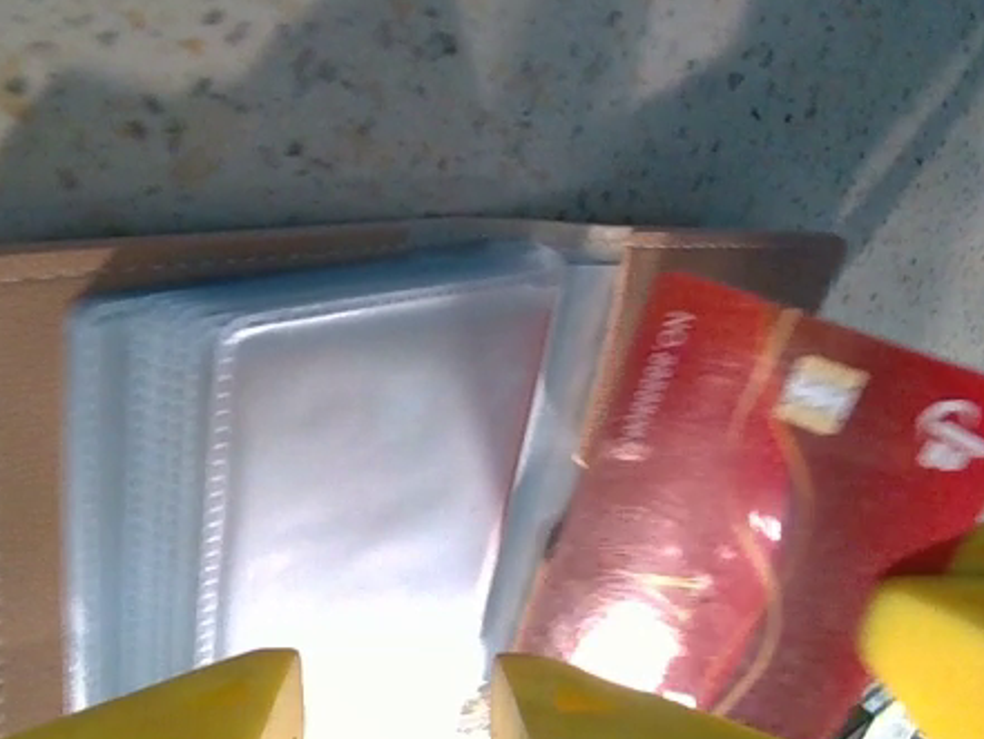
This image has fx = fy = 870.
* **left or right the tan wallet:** left
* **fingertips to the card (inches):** 3.0
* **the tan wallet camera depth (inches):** 3.3
